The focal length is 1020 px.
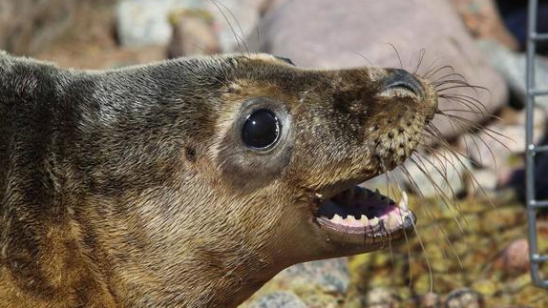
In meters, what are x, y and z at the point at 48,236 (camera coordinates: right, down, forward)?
(-0.87, 0.32, 3.91)

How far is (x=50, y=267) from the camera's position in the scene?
389 cm

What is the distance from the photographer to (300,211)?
13.3ft

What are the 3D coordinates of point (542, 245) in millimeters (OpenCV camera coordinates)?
(1772, 604, 6753)

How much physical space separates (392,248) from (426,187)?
872 mm

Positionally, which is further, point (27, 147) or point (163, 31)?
point (163, 31)

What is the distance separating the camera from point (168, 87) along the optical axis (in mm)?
4162

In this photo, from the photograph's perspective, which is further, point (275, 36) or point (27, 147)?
point (275, 36)

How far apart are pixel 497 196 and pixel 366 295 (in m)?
1.76

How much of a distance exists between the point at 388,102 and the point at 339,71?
257mm

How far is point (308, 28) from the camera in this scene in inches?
344

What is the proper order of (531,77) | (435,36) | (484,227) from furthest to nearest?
1. (435,36)
2. (484,227)
3. (531,77)

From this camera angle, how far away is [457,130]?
807 cm

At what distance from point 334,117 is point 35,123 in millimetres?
1180

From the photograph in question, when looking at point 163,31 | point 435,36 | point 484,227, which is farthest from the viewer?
point 163,31

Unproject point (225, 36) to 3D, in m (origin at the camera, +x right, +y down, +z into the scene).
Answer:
(-0.50, -1.21, 10.54)

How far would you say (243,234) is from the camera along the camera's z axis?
402cm

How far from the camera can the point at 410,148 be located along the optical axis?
13.5 feet

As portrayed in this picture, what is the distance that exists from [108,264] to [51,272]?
0.73 ft

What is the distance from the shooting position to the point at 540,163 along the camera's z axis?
7910 mm

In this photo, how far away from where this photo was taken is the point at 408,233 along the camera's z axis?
419 centimetres

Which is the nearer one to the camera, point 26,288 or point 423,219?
point 26,288

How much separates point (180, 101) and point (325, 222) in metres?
0.75
